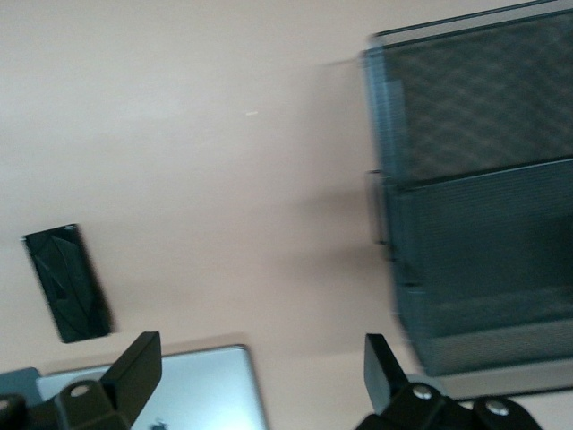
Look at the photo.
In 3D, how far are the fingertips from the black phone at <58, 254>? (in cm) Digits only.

40.8

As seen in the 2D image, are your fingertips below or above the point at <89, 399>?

Above.

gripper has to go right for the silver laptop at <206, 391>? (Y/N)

N.

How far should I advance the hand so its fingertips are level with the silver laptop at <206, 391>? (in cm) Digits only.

29.6

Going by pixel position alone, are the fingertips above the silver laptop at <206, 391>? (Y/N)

Y.

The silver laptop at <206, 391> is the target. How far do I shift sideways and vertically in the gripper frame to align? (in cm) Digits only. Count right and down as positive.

(-10.2, 22.2)

